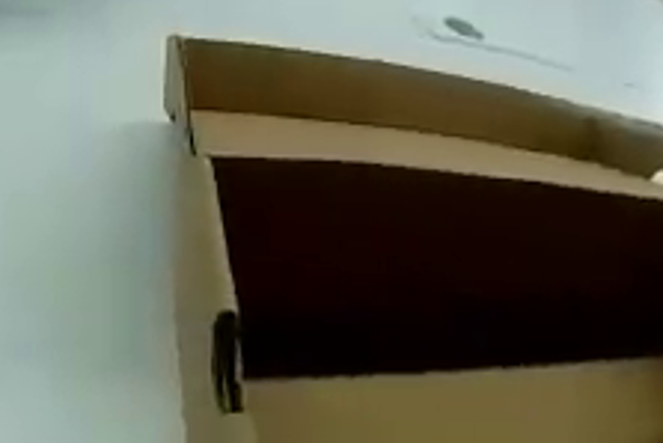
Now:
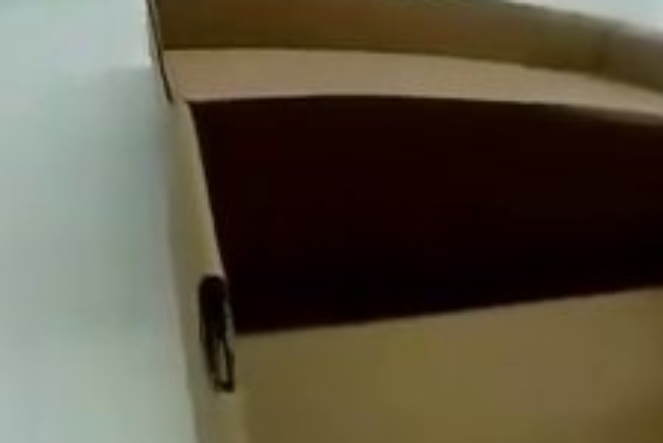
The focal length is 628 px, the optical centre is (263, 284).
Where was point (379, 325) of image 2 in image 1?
[366, 379]
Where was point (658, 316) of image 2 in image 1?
[634, 383]
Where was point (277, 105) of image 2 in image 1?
[294, 164]
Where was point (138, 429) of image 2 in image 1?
out of view
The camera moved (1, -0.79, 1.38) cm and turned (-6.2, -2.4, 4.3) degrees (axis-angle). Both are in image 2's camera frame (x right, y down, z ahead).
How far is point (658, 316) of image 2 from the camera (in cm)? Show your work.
Match in image 1: (634, 383)
Lens distortion: too large to triangulate
Depth by eye ≈ 26.2 cm
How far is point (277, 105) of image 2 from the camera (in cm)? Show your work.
Match in image 1: (294, 164)
Lens distortion: small
With the camera's turn undone = (294, 164) rotated by (6.2, 2.4, -4.3) degrees = (310, 88)
Disparity in x = 310 - 277 = 33 px
Pixels from centre = 310 - 263 = 47 px
Depth = (focal length * move right - pixels from centre * move ahead) / disparity = (628 * 1 - 47 * 1.38) / 33 = (628 - 64.86) / 33 = 563.14 / 33 = 17.1 cm
